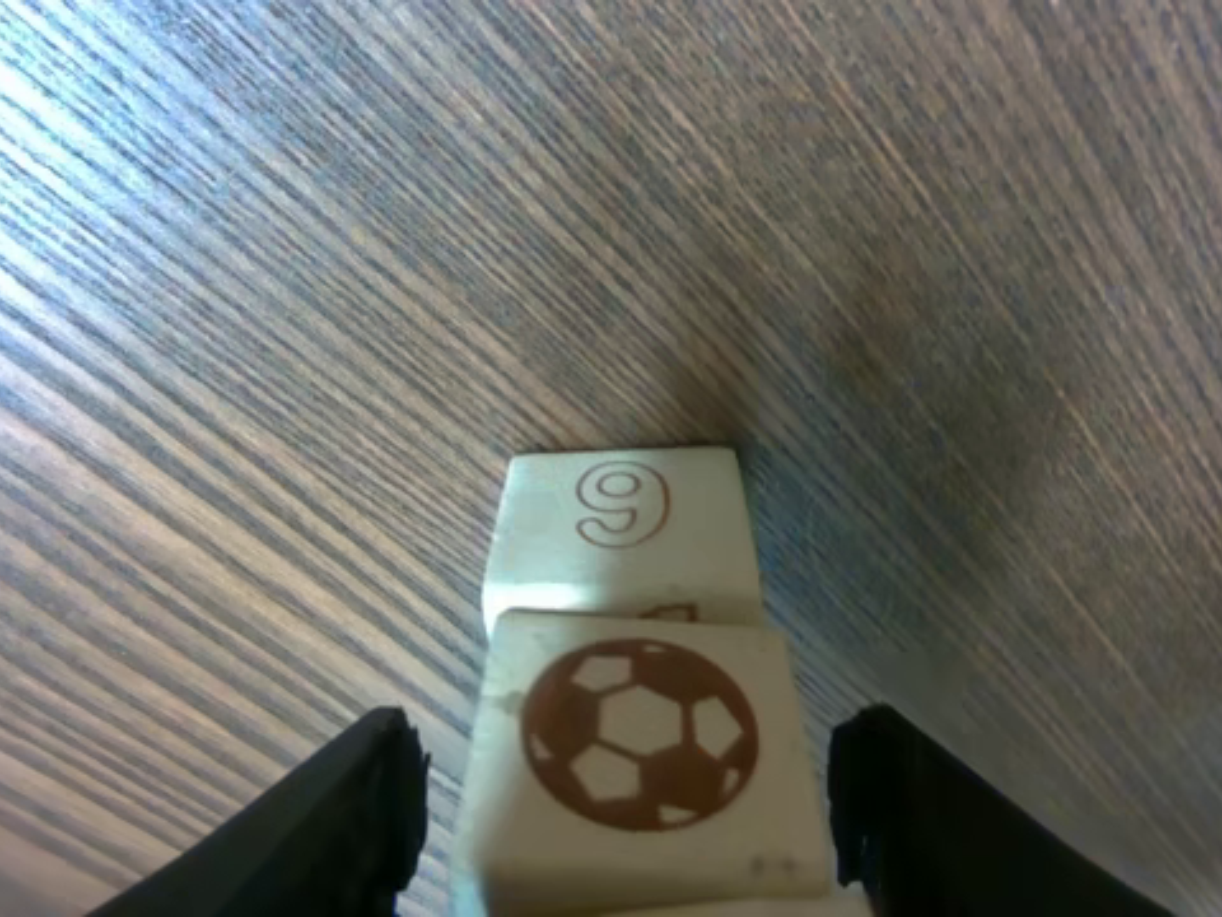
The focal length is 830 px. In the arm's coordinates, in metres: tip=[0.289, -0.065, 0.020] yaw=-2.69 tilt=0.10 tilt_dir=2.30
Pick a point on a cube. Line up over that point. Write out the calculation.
Cube: at (622, 523)
Where the gripper would land: (626, 565)
Error right in the picture: about -0.001 m
Error up in the picture: about 0.021 m
Picture right, in the arm's axes = (cos(yaw), sin(yaw)) = (cos(-2.69), sin(-2.69)) = (-0.900, -0.436)
Picture up, in the arm's axes = (-sin(yaw), cos(yaw)) = (0.436, -0.900)
Move = error right * picture right + error up * picture up = -0.001 * (-0.900, -0.436) + 0.021 * (0.436, -0.900) = (0.010, -0.018) m
Goal = tip + move = (0.289, -0.065) + (0.010, -0.018) = (0.299, -0.083) m
Length of the move = sqrt(0.010^2 + (-0.018)^2) = 0.021 m
Lined up already (within 0.02 m)? 0.021 >= 0.02, so no
